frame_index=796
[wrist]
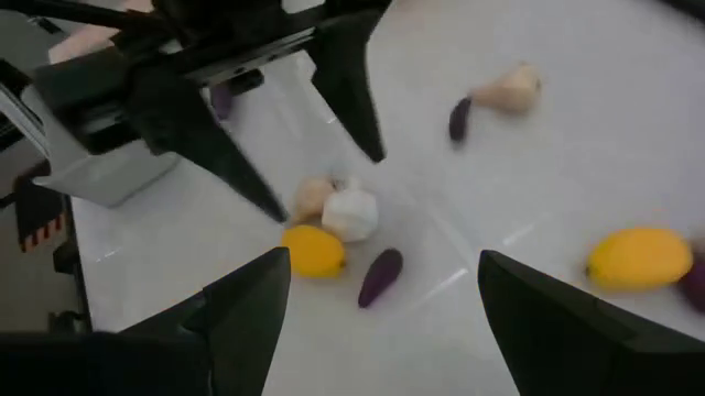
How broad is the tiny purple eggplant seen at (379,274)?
It measures about 2.4 centimeters.
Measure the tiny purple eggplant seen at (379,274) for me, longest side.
I'd put the tiny purple eggplant seen at (379,274) at 6.0 centimeters.
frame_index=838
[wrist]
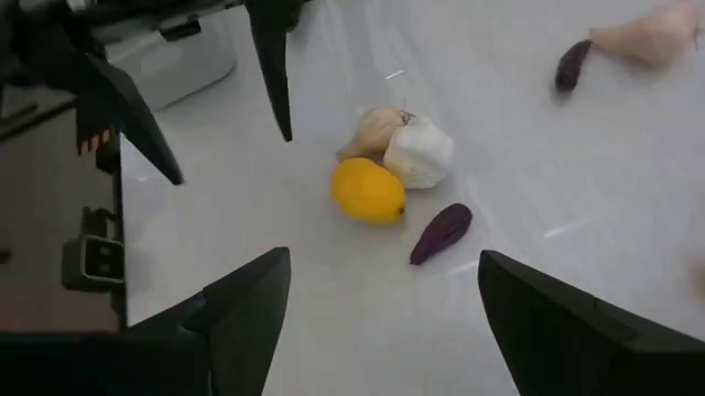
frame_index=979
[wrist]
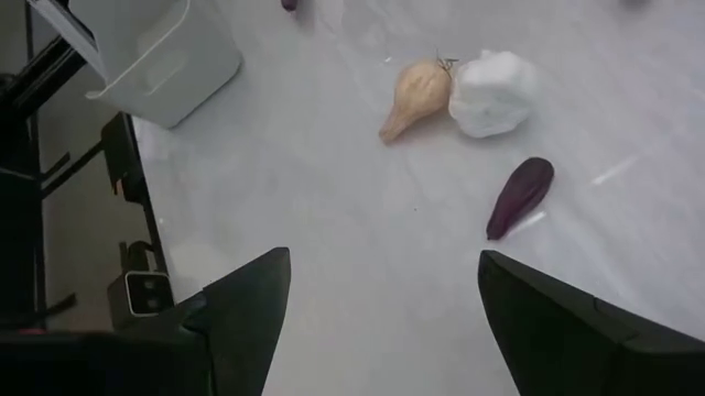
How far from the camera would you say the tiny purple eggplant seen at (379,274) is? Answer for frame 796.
32.1 centimeters.
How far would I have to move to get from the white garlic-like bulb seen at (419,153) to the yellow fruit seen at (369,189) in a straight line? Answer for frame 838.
The distance is about 4.8 centimeters.
